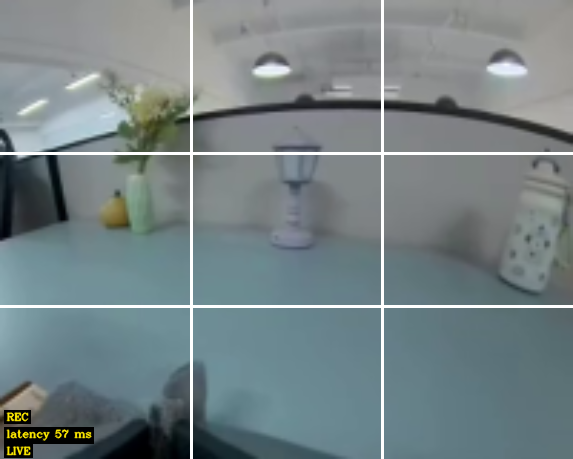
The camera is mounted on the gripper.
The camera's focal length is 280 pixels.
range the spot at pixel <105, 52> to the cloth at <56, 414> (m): 3.91
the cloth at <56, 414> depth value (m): 0.09
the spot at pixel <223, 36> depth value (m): 4.78
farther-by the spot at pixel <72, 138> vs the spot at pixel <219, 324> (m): 4.50
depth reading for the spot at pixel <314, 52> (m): 5.51
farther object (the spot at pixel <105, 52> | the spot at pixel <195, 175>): spot at pixel <105, 52>
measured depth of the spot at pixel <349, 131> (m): 0.54
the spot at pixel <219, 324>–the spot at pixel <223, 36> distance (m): 5.93
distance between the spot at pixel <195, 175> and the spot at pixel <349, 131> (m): 0.33
